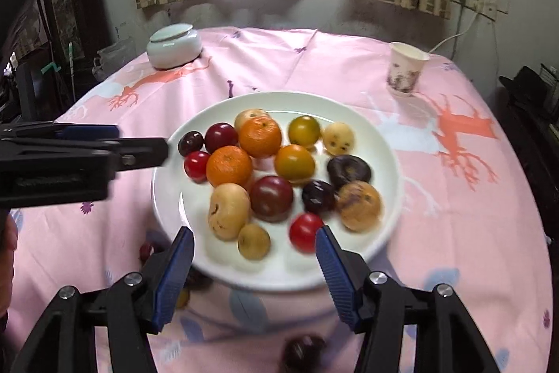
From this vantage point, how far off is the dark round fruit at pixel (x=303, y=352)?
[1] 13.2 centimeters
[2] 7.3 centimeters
1
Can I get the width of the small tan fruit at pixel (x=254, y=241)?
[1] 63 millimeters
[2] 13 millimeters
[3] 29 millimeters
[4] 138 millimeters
3
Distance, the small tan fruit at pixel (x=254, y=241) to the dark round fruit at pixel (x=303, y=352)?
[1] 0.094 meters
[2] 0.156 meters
1
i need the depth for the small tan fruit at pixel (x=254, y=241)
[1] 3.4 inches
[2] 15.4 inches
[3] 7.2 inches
3
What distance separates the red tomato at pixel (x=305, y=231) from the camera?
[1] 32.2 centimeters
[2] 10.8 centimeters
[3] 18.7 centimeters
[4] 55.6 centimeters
3
